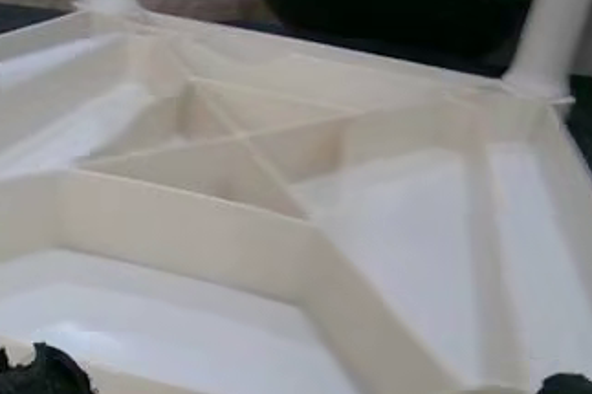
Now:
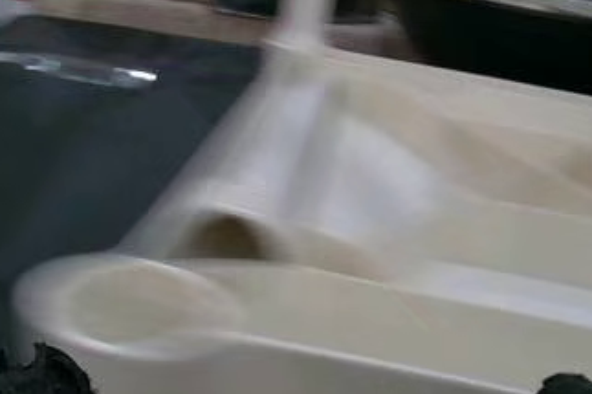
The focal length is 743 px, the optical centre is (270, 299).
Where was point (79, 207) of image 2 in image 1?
out of view
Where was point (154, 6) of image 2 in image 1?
out of view
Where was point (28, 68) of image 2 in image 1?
out of view
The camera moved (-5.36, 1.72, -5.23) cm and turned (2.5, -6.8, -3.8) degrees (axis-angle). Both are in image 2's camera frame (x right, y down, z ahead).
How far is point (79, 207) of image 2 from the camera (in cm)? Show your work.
In image 1: out of view, so can't triangulate
Depth by eye ≈ 35.3 cm
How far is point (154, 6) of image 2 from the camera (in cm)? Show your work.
In image 1: out of view, so can't triangulate
Depth by eye ≈ 97.3 cm
